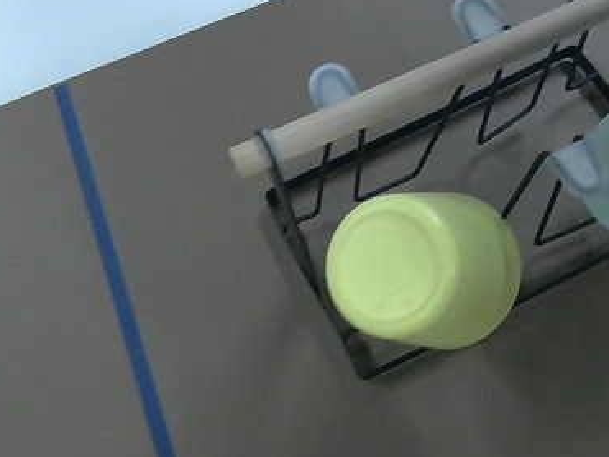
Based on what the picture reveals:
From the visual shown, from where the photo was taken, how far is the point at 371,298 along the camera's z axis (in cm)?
33.1

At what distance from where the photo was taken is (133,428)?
46.3 cm

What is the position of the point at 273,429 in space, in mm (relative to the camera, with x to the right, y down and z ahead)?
(-18, 118, 452)

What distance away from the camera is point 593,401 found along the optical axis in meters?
0.44

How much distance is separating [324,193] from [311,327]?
90 millimetres

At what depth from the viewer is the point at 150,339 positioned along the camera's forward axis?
481 millimetres

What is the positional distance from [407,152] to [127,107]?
20.2cm

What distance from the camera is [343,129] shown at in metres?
0.32

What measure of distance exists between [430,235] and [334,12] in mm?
283

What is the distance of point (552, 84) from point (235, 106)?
0.716 feet

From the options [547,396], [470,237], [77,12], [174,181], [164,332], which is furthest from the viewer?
[77,12]

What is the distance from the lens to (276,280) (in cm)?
48.6

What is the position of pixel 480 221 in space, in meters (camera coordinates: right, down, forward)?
(0.079, -0.003, 0.341)

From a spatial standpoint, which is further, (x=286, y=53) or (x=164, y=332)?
(x=286, y=53)

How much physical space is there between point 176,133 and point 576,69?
279mm

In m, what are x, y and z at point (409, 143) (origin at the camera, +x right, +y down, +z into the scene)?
(0.070, -0.057, 0.508)

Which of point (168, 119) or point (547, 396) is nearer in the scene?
point (547, 396)

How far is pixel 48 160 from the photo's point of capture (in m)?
0.54

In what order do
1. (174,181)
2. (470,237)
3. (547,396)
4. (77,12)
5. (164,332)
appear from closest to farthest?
1. (470,237)
2. (547,396)
3. (164,332)
4. (174,181)
5. (77,12)

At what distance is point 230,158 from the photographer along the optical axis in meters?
0.52

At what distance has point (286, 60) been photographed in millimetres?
543

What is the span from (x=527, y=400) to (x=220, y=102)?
28.3cm

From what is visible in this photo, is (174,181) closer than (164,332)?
No
